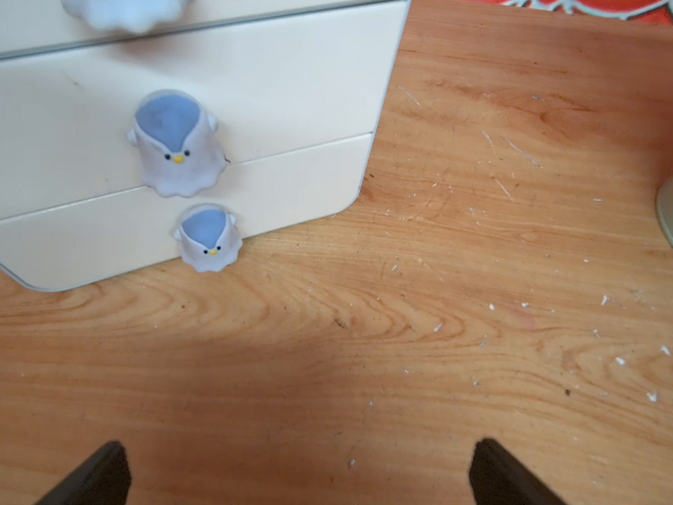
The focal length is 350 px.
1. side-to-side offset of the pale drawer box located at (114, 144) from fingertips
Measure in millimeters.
63 mm left.
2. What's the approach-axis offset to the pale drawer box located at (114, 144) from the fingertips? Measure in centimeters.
6 cm.
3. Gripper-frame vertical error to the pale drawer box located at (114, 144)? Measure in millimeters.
66 mm up.
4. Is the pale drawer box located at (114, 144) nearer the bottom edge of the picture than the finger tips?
No.
